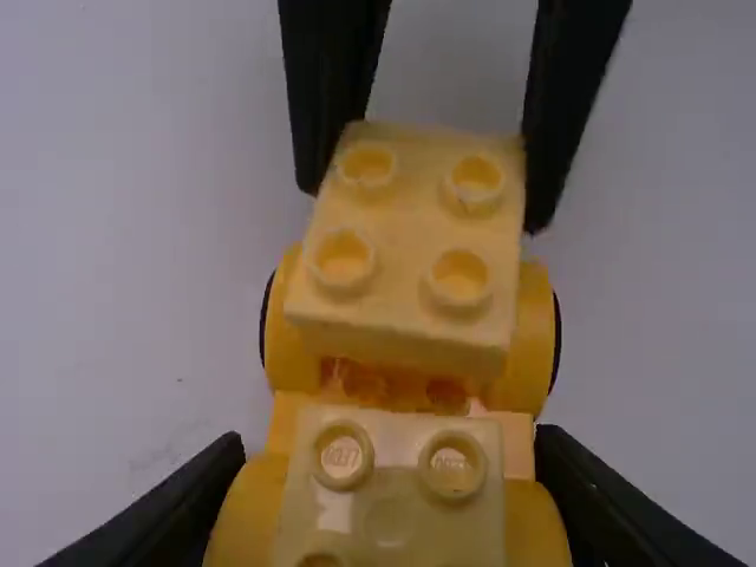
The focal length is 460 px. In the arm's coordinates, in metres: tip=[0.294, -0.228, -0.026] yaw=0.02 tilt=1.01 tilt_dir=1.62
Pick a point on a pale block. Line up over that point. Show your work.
Pale block: at (402, 248)
Spot straight below the gripper: (390, 455)
Error right in the image ~ 0.004 m
Error up in the image ~ 0.019 m
Image right, in the arm's axes = (cos(yaw), sin(yaw)) = (cos(0.02), sin(0.02)) = (1.000, 0.020)
Image up, in the arm's axes = (-sin(yaw), cos(yaw)) = (-0.020, 1.000)
Move = error right * image right + error up * image up = 0.004 * (1.000, 0.020) + 0.019 * (-0.020, 1.000) = (0.004, 0.019) m
Target = tip + move = (0.294, -0.228) + (0.004, 0.019) = (0.298, -0.209) m
Length of the move = sqrt(0.004**2 + 0.019**2) = 0.019 m
Lined up before the move (within 0.02 m)? 0.019 < 0.02, so yes
